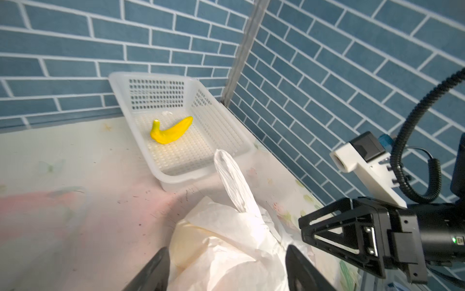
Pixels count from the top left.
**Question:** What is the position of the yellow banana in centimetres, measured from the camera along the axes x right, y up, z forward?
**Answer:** (-16.0, 5.9, 45.2)

